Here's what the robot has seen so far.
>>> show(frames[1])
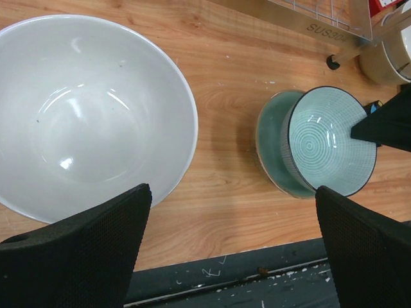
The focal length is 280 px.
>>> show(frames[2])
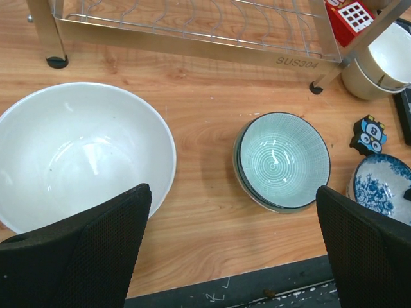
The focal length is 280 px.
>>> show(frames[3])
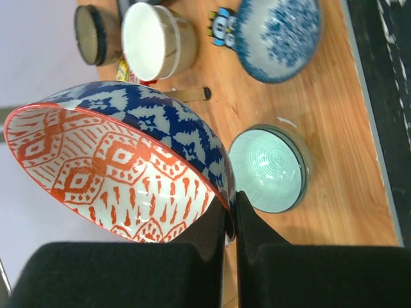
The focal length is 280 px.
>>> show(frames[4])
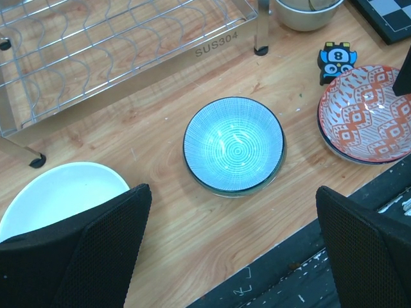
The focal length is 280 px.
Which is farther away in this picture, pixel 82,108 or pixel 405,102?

My answer is pixel 82,108.

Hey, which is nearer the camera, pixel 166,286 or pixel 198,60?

Pixel 166,286, it seems.

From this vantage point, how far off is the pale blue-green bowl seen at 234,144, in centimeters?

About 33.4 cm from the camera.

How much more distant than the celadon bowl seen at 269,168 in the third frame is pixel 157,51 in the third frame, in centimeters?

Around 12.9 cm, I think.

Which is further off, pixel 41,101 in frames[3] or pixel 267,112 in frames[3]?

Pixel 267,112 in frames[3], it's more distant.

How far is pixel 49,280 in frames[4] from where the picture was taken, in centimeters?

Looks like 7.3 cm.

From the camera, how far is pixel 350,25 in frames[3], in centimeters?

Close to 29.5 cm.

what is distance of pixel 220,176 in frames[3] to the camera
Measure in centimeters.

Its depth is about 11.2 cm.

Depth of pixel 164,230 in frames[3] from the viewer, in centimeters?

That's 17.6 cm.

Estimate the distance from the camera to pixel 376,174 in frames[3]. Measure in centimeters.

About 30.8 cm.

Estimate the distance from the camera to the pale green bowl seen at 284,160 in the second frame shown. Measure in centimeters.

32.9 cm from the camera.

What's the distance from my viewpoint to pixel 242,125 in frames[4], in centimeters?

Somewhere near 33.3 cm.

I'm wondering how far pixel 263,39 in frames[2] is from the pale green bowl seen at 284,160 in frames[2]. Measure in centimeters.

It's about 24.5 cm.

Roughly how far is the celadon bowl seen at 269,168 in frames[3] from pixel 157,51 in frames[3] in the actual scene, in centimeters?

Around 29.3 cm, point to point.

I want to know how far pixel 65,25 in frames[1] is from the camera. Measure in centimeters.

It's 21.3 cm away.

